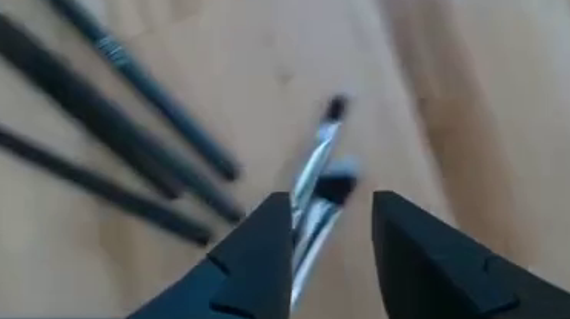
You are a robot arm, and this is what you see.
Question: Robot, how far forward along the gripper's axis is the thin brush at 315,155 from your fingertips?
Answer: Approximately 0.024 metres

Question: Estimate the left/right move needed to align the gripper with the thin brush at 315,155.
Answer: Left by 0.005 metres

